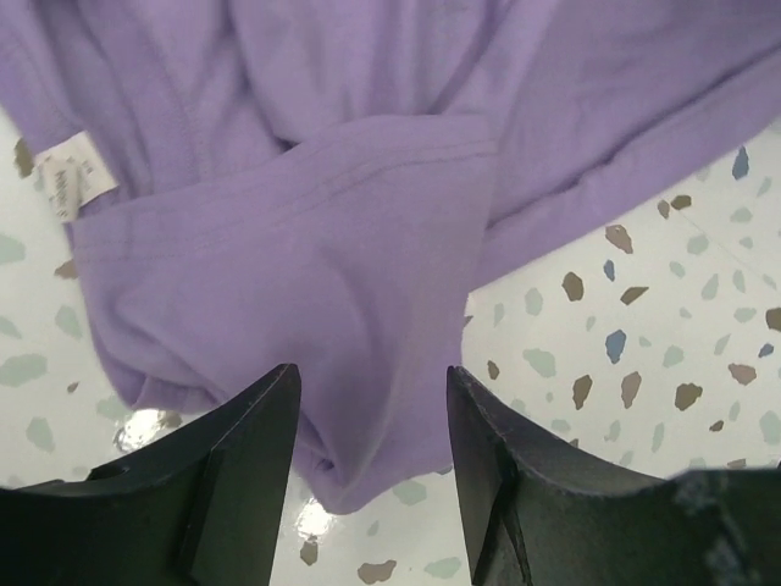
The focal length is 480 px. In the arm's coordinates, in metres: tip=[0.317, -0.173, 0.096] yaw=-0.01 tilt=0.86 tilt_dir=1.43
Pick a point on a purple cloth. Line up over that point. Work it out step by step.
Purple cloth: at (467, 134)
Spot straight below the gripper: (355, 353)
Offset right in the picture: about 0.049 m
Offset up in the picture: about 0.096 m
Picture right, in the arm's axes = (cos(yaw), sin(yaw)) = (cos(-0.01), sin(-0.01)) = (1.000, -0.010)
Picture up, in the arm's axes = (-sin(yaw), cos(yaw)) = (0.010, 1.000)
Move = offset right * picture right + offset up * picture up = 0.049 * (1.000, -0.010) + 0.096 * (0.010, 1.000) = (0.050, 0.096) m
Target = tip + move = (0.317, -0.173) + (0.050, 0.096) = (0.367, -0.077) m
Distance to move = sqrt(0.050^2 + 0.096^2) = 0.108 m
Already lined up (within 0.02 m)? 0.108 >= 0.02, so no
